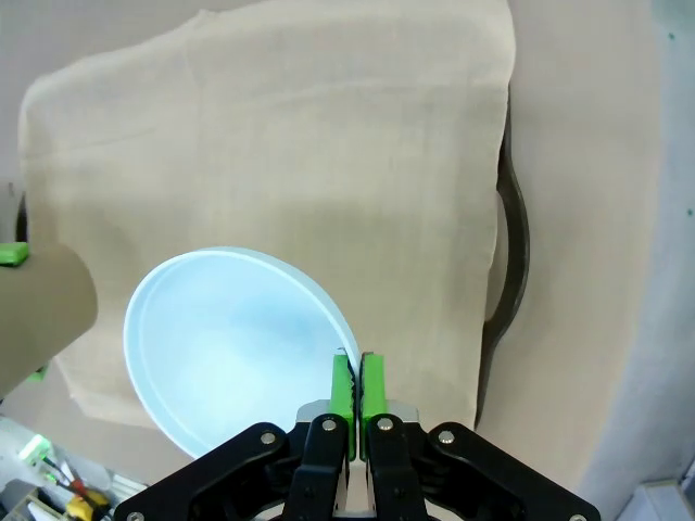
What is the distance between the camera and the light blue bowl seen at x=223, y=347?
Roughly 17.8 centimetres from the viewpoint.
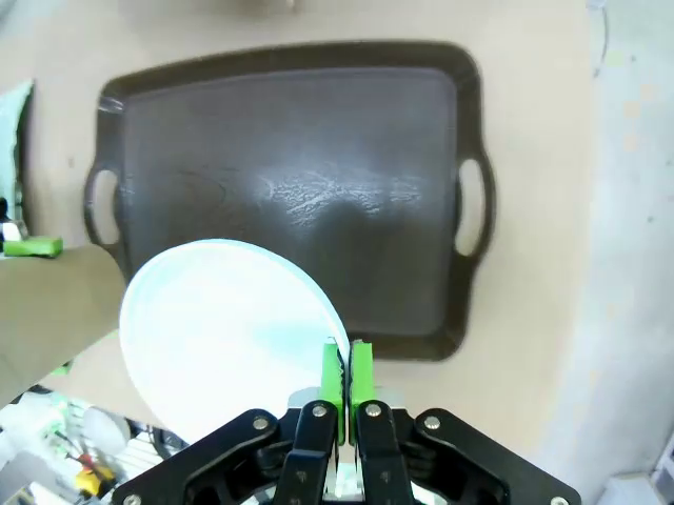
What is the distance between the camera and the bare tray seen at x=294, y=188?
Roughly 35.2 centimetres from the viewpoint.
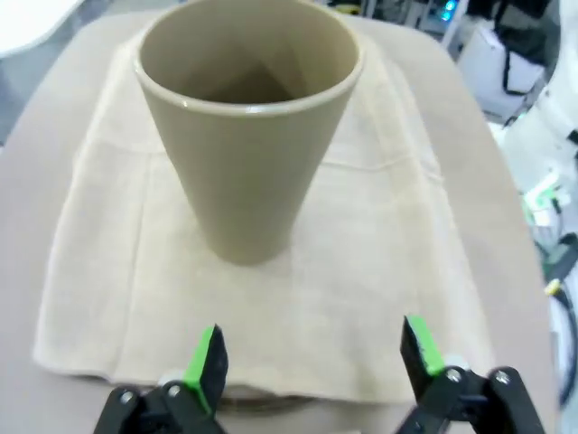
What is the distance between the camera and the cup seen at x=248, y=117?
Roughly 9.0 centimetres from the viewpoint.
